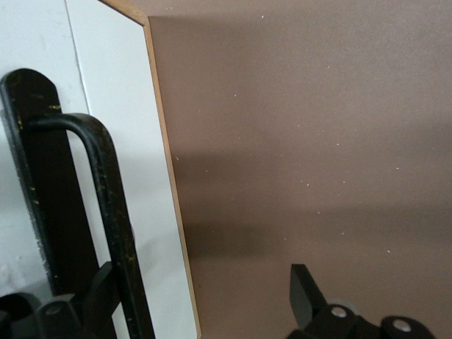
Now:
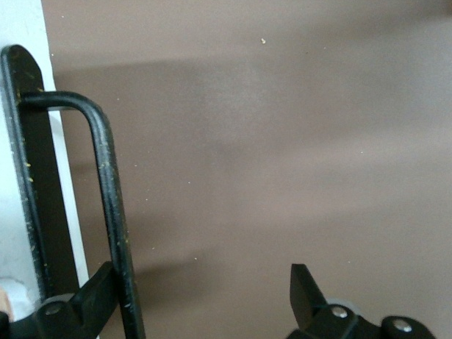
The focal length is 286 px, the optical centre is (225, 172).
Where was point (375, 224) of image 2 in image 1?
out of view
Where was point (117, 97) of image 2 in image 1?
[328, 65]
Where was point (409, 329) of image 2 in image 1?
on the gripper
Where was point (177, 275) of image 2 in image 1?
[364, 264]
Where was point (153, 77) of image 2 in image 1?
[374, 40]
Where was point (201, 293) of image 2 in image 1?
[388, 288]
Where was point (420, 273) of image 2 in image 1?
out of view
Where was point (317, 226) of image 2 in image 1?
out of view
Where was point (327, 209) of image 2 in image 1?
out of view
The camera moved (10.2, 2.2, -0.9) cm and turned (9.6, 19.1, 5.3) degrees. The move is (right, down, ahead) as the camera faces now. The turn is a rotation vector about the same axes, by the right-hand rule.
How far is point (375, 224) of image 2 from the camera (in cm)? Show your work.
Match in image 1: out of view, so can't triangulate
Estimated depth: about 33.3 cm
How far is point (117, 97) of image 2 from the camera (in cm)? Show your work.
Match in image 1: (328, 65)
Lens distortion: small
Corrected for the turn = (328, 65) rotated by (-9.6, -19.1, -5.3) degrees = (219, 117)
Parallax in x = 219 - 117 = 102 px
Pixels from centre = 219 - 225 = -6 px
Depth = (focal length * move right - pixels from centre * move ahead) / parallax = (286 * 10.2 - (-6) * (-0.9)) / 102 = (2917.2 - 5.4) / 102 = 2911.8 / 102 = 28.5 cm
